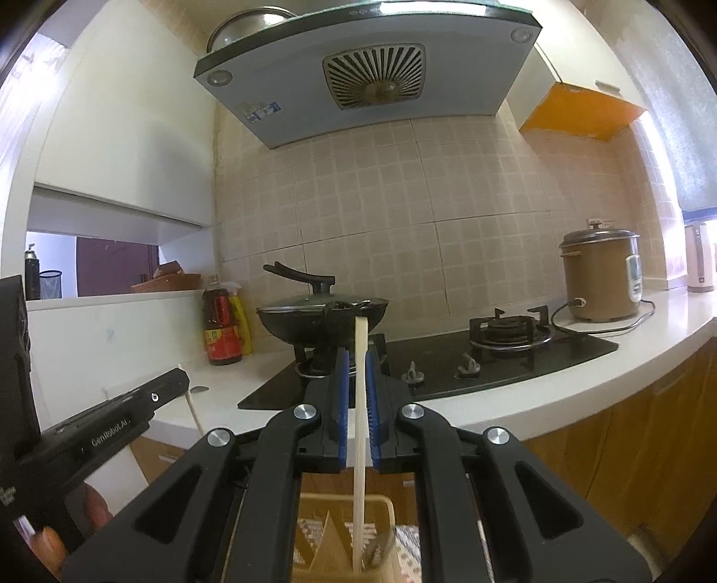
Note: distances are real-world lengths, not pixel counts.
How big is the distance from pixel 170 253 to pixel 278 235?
0.521 m

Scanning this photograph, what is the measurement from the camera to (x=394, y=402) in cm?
8.7

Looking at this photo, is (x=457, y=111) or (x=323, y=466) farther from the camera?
(x=457, y=111)

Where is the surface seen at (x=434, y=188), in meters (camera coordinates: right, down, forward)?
(0.260, -0.347, 0.856)

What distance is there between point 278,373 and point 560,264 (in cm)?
98.8

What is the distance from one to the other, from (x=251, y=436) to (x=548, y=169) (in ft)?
3.805

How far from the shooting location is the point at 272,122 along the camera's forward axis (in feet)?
2.506

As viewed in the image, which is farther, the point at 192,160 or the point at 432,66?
the point at 192,160

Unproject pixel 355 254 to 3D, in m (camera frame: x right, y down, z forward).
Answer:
(-0.003, -0.122, 0.900)

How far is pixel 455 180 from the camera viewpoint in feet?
2.767

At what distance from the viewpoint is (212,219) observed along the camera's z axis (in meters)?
0.947

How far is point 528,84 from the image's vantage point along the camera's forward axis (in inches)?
23.70

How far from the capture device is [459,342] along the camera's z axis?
651 mm

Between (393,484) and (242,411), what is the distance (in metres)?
0.279

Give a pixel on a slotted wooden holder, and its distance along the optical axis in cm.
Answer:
(385, 505), 15.3 cm

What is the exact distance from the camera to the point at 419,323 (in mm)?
878

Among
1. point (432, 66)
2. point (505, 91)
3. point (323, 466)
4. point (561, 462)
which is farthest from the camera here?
point (505, 91)

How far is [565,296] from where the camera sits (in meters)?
0.797
